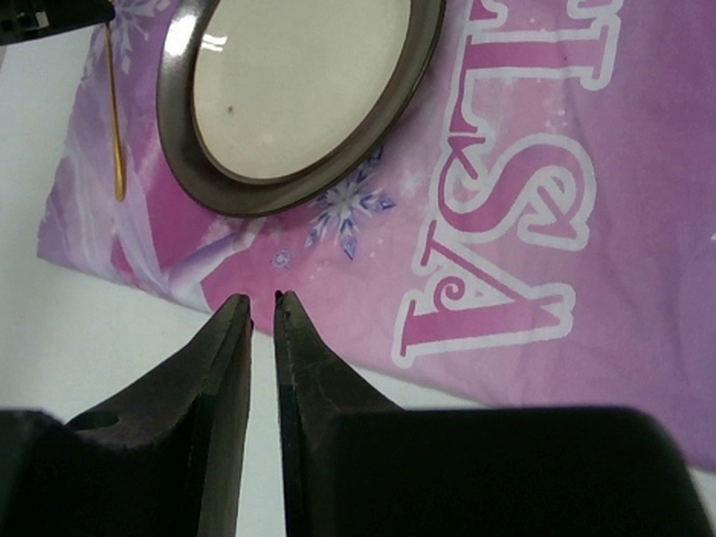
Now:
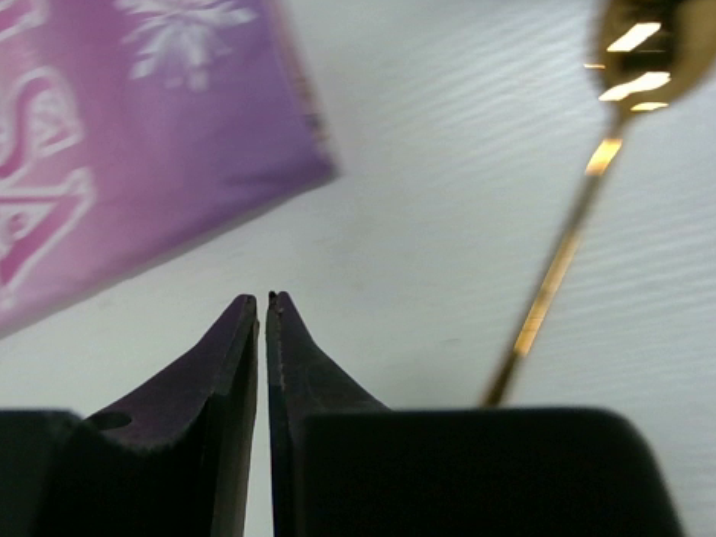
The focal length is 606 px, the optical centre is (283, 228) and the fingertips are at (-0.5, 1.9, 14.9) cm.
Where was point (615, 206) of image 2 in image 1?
out of view
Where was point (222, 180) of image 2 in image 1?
out of view
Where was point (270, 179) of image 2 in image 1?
out of view
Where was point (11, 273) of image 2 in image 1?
[422, 337]
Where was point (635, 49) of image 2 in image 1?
out of view
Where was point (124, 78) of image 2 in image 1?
[700, 230]
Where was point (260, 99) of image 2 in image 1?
out of view
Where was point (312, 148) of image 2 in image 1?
out of view
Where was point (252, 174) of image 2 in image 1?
out of view
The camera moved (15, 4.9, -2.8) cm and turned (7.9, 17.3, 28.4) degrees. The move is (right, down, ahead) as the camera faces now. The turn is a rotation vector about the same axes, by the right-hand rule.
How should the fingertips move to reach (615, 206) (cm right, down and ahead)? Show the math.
Same point in image 1: out of view, so can't triangulate
Depth: about 20.4 cm
Right of the camera = (x - centre x) * depth / focal length = (615 - 283) * 20.4 / 606 = 11.2 cm
Down from the camera = (y - centre y) * depth / focal length = (206 - 228) * 20.4 / 606 = -0.7 cm
Offset = (right, down, depth) - fingertips = (11.2, -0.7, 20.4) - (-0.5, 1.9, 14.9) = (11.7, -2.6, 5.5) cm
Would closing now pinch that exact spot? no
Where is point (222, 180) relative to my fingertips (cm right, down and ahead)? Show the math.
Same point in image 1: out of view, so can't triangulate
Depth: about 26.2 cm
Right of the camera = (x - centre x) * depth / focal length = (222 - 283) * 26.2 / 606 = -2.6 cm
Down from the camera = (y - centre y) * depth / focal length = (180 - 228) * 26.2 / 606 = -2.1 cm
Offset = (right, down, depth) - fingertips = (-2.6, -2.1, 26.2) - (-0.5, 1.9, 14.9) = (-2.1, -4.0, 11.3) cm
Would closing now pinch that exact spot? no
